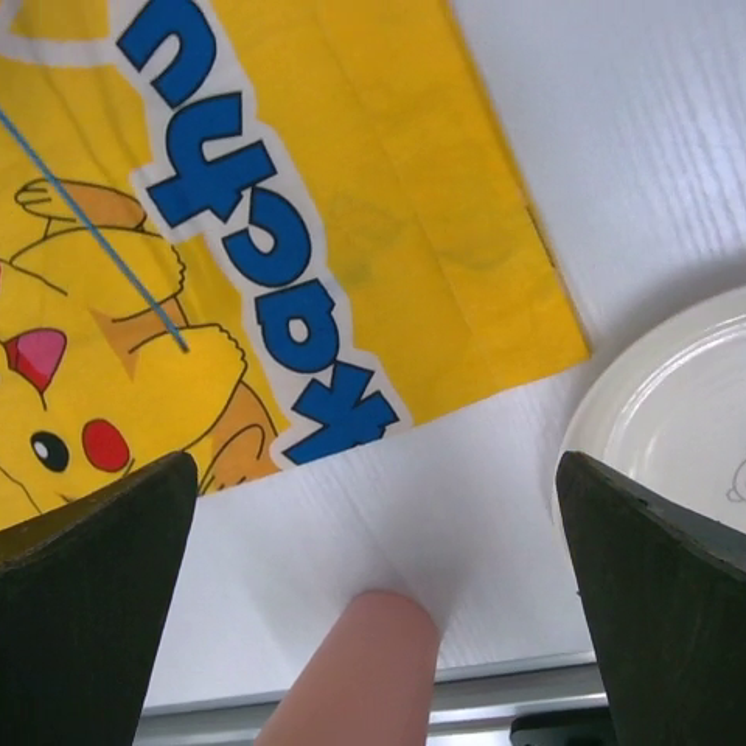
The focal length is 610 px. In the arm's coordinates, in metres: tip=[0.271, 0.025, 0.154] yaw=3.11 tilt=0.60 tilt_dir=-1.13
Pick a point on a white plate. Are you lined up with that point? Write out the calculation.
White plate: pixel (743, 411)
Where the gripper would land if lowered vertically: (471, 320)
Offset right in the picture ~ 0.118 m
Offset up in the picture ~ -0.029 m
Picture right, in the arm's axes = (cos(yaw), sin(yaw)) = (cos(3.11), sin(3.11)) = (-1.000, 0.032)
Picture up, in the arm's axes = (-sin(yaw), cos(yaw)) = (-0.032, -1.000)
Move = offset right * picture right + offset up * picture up = 0.118 * (-1.000, 0.032) + (-0.029) * (-0.032, -1.000) = (-0.117, 0.033) m
Target = tip + move = (0.271, 0.025) + (-0.117, 0.033) = (0.154, 0.058) m
Length of the move = sqrt((-0.117)**2 + 0.033**2) = 0.122 m
Lined up (within 0.02 m)? 0.122 >= 0.02, so no
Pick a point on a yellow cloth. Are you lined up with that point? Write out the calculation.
Yellow cloth: pixel (291, 163)
Where the gripper would land if lowered vertically: (471, 320)
Offset right in the picture ~ -0.085 m
Offset up in the picture ~ 0.066 m
Picture right, in the arm's axes = (cos(yaw), sin(yaw)) = (cos(3.11), sin(3.11)) = (-1.000, 0.032)
Picture up, in the arm's axes = (-sin(yaw), cos(yaw)) = (-0.032, -1.000)
Move = offset right * picture right + offset up * picture up = -0.085 * (-1.000, 0.032) + 0.066 * (-0.032, -1.000) = (0.083, -0.069) m
Target = tip + move = (0.271, 0.025) + (0.083, -0.069) = (0.354, -0.044) m
Length of the move = sqrt(0.083**2 + (-0.069)**2) = 0.108 m
Lined up (within 0.02 m)? 0.108 >= 0.02, so no
